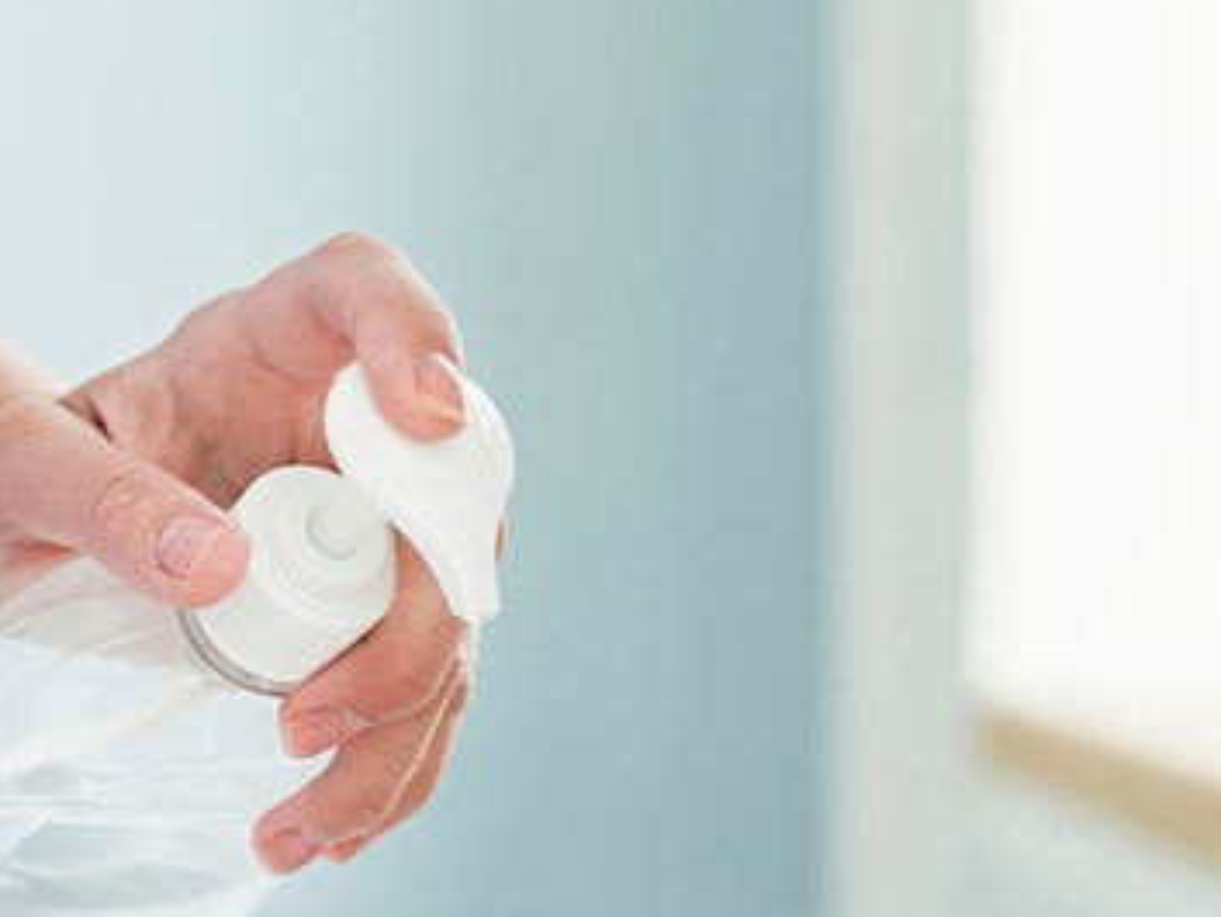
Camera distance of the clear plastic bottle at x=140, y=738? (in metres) 0.895 metres
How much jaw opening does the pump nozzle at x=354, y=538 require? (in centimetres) 4.0 centimetres
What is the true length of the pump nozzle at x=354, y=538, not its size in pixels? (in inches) 2.6 inches
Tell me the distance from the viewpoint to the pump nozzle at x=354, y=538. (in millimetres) 787 millimetres
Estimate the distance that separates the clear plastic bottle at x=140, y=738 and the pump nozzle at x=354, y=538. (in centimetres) 12.2 centimetres
